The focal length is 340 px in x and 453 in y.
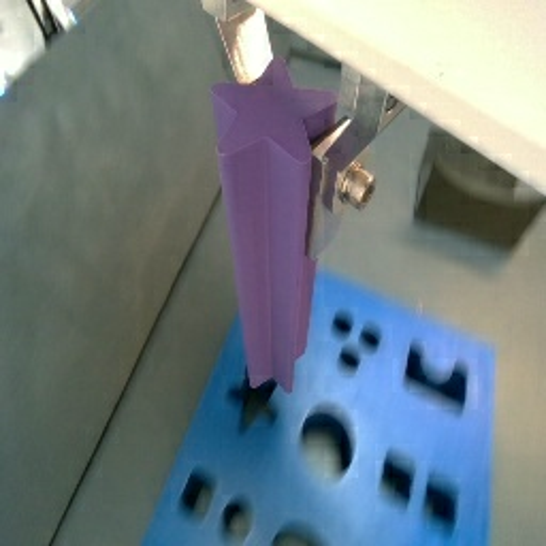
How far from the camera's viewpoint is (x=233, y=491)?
254 millimetres

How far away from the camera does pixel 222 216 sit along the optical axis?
440 mm

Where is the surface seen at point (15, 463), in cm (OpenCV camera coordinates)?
(-20.1, 11.3, 26.5)

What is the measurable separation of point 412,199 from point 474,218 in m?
0.078

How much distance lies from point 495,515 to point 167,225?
386 millimetres

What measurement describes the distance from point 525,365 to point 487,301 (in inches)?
2.41

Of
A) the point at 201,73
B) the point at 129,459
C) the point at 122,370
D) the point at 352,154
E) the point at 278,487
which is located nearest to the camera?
the point at 352,154

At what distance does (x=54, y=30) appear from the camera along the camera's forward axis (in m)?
0.425

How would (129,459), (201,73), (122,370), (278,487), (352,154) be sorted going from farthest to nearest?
(201,73)
(122,370)
(129,459)
(278,487)
(352,154)

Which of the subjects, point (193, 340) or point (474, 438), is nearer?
point (474, 438)

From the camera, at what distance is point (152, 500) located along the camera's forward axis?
29.6 centimetres

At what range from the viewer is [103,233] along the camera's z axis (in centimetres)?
33.6

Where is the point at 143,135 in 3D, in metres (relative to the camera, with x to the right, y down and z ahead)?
(-0.140, -0.120, 0.379)

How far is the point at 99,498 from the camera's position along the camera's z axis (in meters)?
0.298

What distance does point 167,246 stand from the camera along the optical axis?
1.269ft

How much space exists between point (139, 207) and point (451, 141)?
40.7cm

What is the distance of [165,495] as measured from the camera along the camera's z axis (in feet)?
0.832

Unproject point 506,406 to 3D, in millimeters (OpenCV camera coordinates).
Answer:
(237, 97, 326)

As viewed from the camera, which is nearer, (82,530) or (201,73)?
(82,530)

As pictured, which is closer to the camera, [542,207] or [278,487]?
[278,487]

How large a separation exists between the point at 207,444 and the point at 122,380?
120 mm

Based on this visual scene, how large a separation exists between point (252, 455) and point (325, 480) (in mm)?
58

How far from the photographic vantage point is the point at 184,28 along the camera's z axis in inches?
17.11
